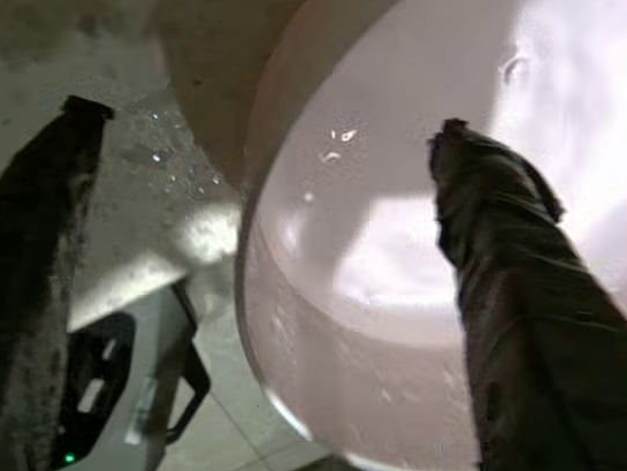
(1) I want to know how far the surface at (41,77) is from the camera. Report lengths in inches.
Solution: 6.0 in, roughly.
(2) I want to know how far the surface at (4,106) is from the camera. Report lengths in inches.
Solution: 6.0 in, roughly.
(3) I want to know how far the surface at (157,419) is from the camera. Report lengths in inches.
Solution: 43.8 in, roughly.
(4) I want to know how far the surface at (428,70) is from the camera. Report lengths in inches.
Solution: 7.2 in, roughly.
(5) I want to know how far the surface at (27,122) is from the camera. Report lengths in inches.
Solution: 6.2 in, roughly.
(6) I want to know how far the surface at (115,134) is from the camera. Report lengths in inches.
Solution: 6.6 in, roughly.
